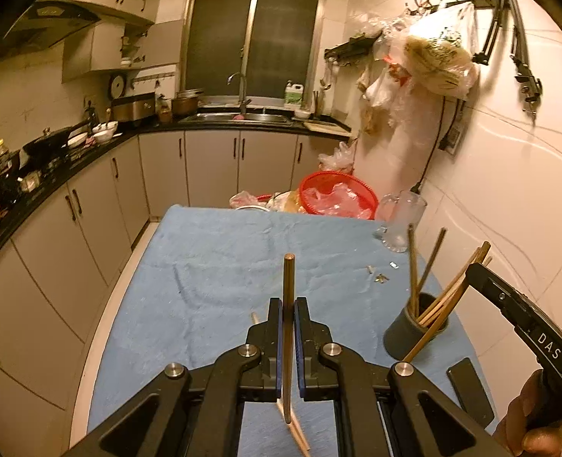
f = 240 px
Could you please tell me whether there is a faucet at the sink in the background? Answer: Yes, there is.
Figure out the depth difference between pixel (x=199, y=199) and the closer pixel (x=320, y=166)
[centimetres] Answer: 26.6 centimetres
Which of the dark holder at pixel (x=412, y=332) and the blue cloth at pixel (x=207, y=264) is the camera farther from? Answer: The blue cloth
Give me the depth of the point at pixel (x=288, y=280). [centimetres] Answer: 11.2 centimetres
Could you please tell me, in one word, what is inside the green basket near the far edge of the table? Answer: Red
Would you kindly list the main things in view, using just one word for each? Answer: Table, sticks, holder, phone, pitcher, basket, bags, cabinets, sink, faucet, gripper, hand
